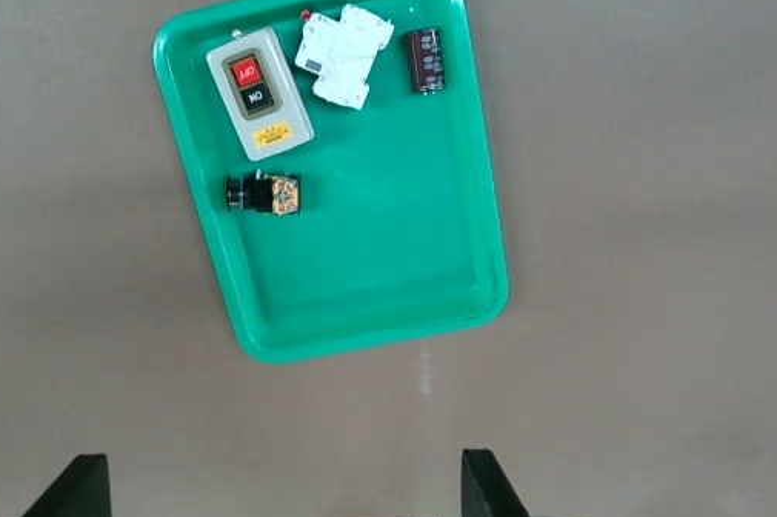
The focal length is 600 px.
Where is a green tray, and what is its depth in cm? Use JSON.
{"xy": [388, 257], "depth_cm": 57.1}
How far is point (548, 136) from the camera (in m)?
0.533
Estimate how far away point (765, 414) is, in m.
0.605
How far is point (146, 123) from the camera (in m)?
0.544
